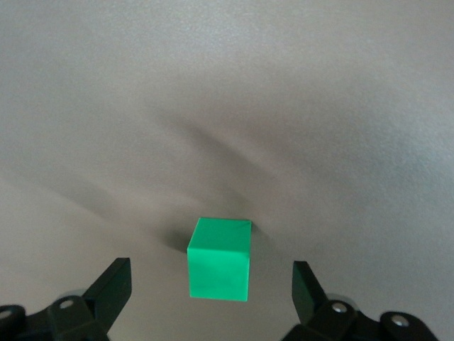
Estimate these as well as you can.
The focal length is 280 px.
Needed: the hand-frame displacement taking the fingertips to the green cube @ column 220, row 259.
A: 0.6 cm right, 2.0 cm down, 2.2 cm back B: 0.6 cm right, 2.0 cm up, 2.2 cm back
B
